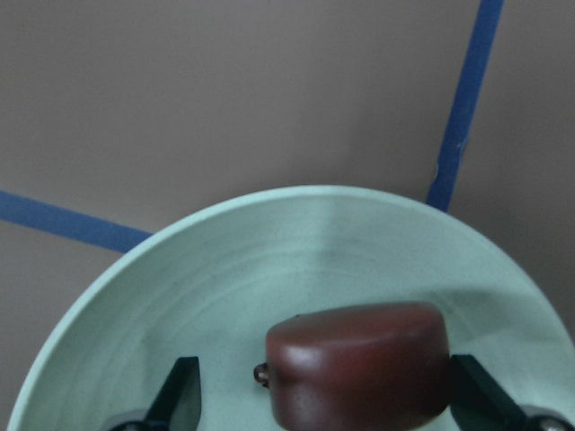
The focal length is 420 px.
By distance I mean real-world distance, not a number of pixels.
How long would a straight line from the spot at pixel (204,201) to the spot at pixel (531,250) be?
134 mm.
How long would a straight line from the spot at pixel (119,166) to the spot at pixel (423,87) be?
122 mm.
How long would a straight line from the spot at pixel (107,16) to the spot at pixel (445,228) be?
144 mm.
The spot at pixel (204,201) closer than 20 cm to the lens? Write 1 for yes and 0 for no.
1
